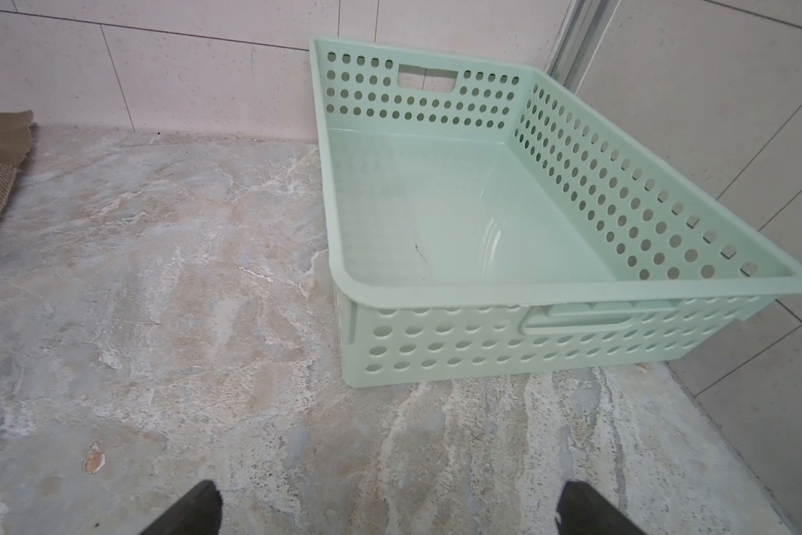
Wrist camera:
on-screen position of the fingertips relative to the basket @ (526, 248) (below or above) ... Below
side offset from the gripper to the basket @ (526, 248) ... Right: 111 mm
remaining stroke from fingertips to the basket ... 219 mm
